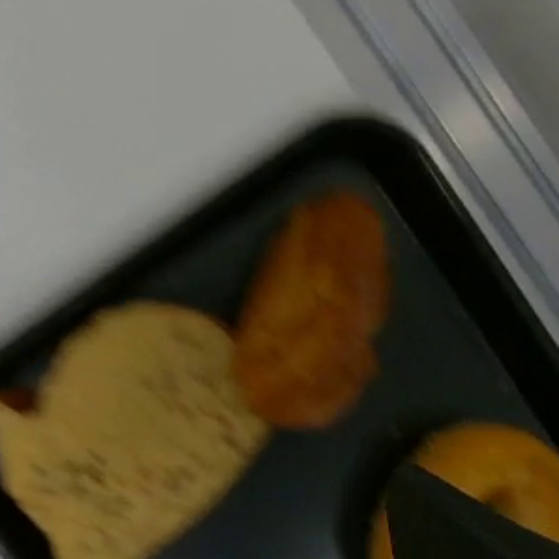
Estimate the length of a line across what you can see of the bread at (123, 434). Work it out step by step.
Real span ≈ 10.6 cm
Opposite edges: (22, 508), (232, 356)
Apparent span = √((232 - 22)² + (508 - 356)²) = 259 px
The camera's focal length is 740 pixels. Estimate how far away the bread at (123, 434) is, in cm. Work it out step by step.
Depth = focal length · real span / apparent span = 740 · 10.6 / 259 = 30.3 cm
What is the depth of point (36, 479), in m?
0.299
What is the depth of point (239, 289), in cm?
32.9
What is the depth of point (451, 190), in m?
0.325
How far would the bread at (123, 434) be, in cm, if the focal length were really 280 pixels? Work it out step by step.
Depth = focal length · real span / apparent span = 280 · 10.6 / 259 = 11.5 cm
